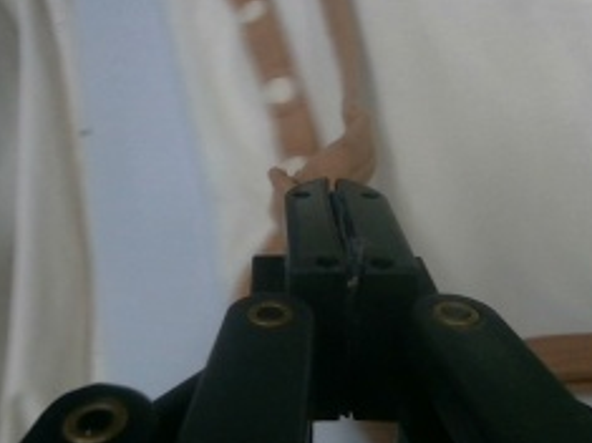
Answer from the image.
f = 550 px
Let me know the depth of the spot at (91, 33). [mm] 178 millimetres.
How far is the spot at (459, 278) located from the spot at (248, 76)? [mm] 86 millimetres.
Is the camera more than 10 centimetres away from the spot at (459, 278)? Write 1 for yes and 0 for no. 1
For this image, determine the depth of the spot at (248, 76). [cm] 16.7 centimetres.
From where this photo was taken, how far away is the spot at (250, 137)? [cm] 16.1 centimetres.
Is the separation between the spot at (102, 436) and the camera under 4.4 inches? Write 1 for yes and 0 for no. 1
